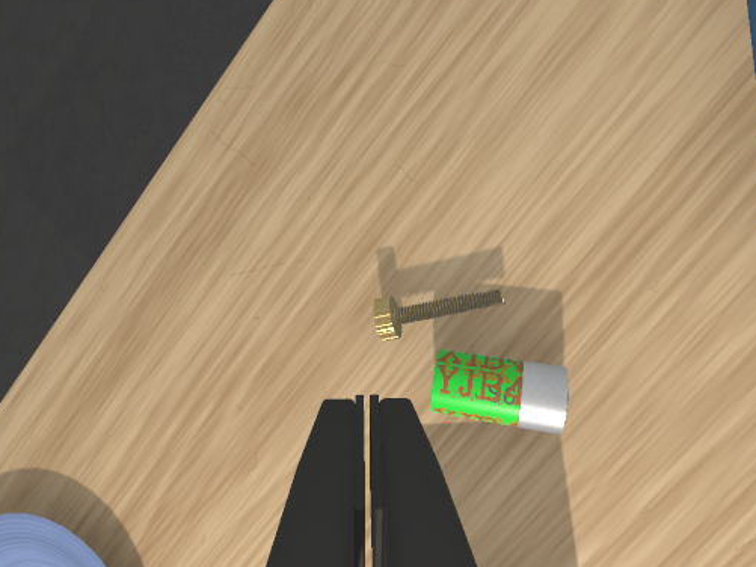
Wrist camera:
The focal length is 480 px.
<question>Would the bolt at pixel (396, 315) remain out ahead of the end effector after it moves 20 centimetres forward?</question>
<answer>No.</answer>
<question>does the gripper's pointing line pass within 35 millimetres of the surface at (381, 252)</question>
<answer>Yes.</answer>
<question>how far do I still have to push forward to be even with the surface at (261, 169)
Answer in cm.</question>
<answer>Roughly 17.4 centimetres ahead of the tips.</answer>
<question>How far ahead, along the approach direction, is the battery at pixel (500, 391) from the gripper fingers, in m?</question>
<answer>0.079 metres or so.</answer>
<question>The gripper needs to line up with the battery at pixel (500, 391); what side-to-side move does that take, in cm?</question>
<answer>Best guess: 5.2 centimetres right.</answer>
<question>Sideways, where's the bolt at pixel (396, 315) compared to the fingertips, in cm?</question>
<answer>1.4 centimetres right, roughly.</answer>
